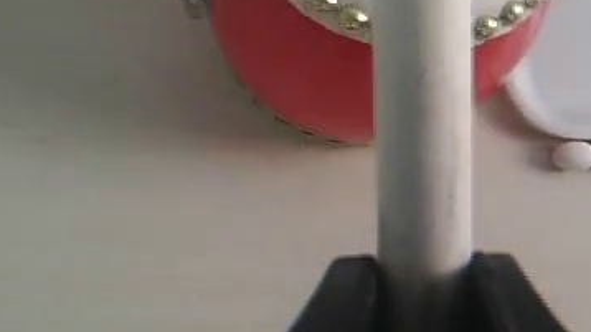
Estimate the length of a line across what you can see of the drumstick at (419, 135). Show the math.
Real span ≈ 1.3 cm
Endpoints: (377, 135), (469, 135)
Span in pixels = 469 - 377 = 92 px
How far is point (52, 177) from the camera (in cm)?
31.7
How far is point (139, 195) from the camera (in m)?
0.32
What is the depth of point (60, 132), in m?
0.33
